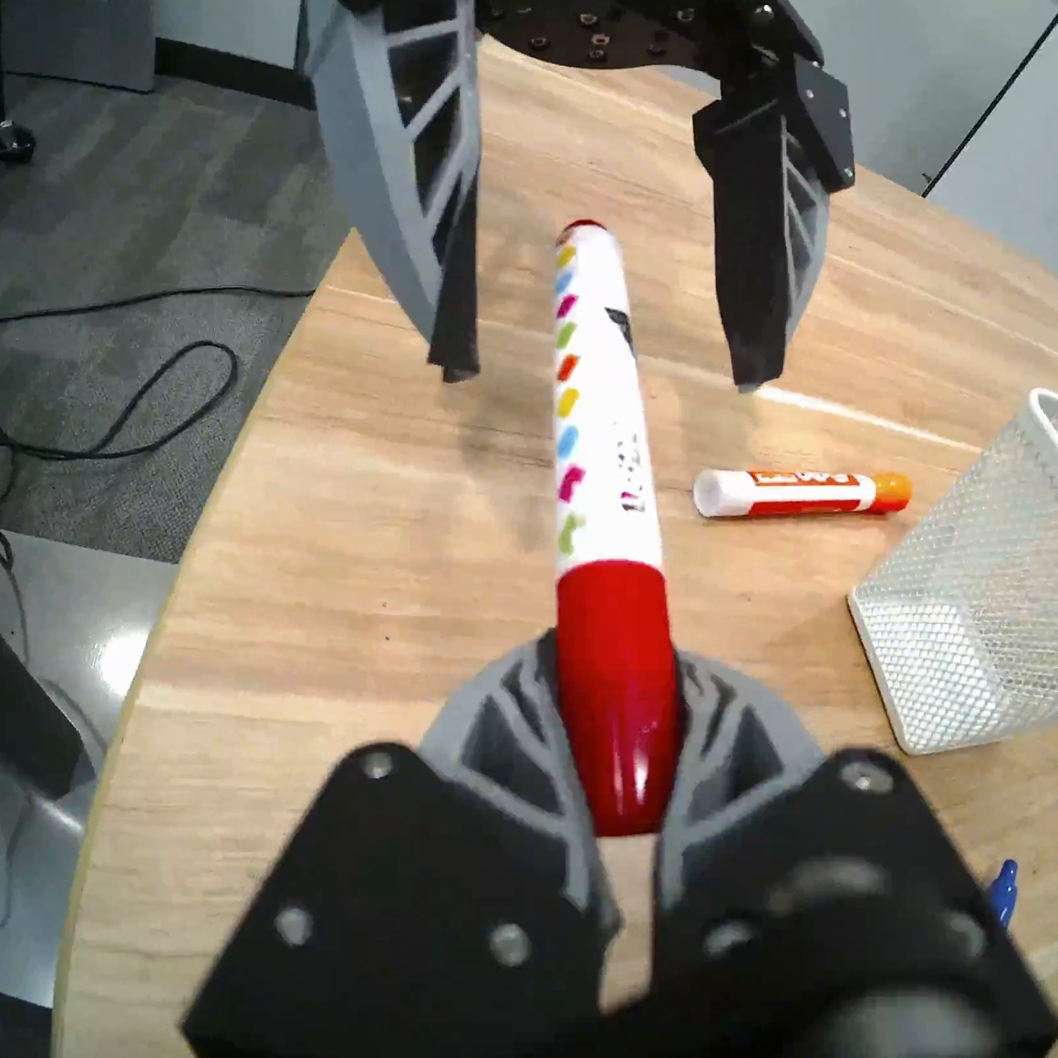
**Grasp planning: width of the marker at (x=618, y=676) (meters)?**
0.016

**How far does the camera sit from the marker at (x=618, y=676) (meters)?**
0.083

